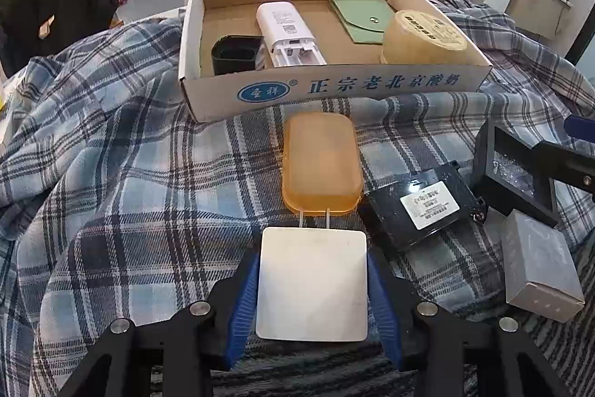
The black labelled box @ (423, 207) or the flat white square box @ (312, 285), which one's closer?
Of the flat white square box @ (312, 285) and the black labelled box @ (423, 207), the shallower in depth is the flat white square box.
Give the 3D distance separating the cardboard tray @ (337, 88) and the white remote @ (289, 34).
distance from the cardboard tray @ (337, 88) to the white remote @ (289, 34) is roughly 0.079 m
Of the green pouch @ (362, 20) and the orange case @ (321, 166), which sits deeper in the scene?
Between the green pouch @ (362, 20) and the orange case @ (321, 166), the more distant from the lens is the green pouch.
Quick check: the orange case @ (321, 166) wider than 0.1 m?
no
